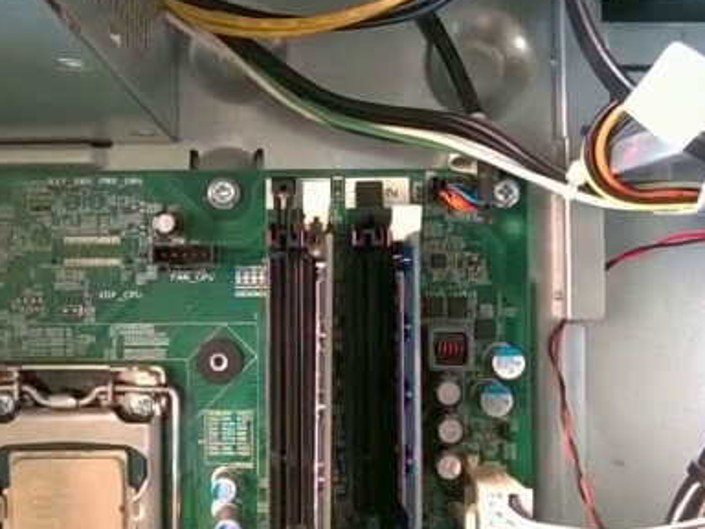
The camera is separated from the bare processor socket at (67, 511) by 6.9 in.
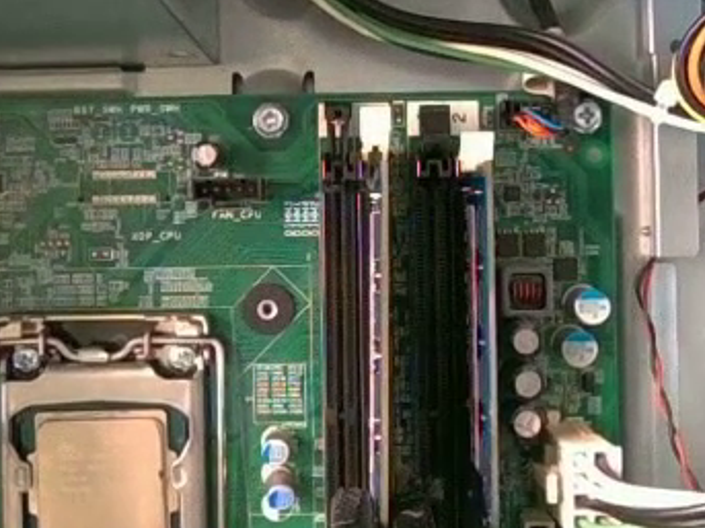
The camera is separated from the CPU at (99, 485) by 7.3 in.
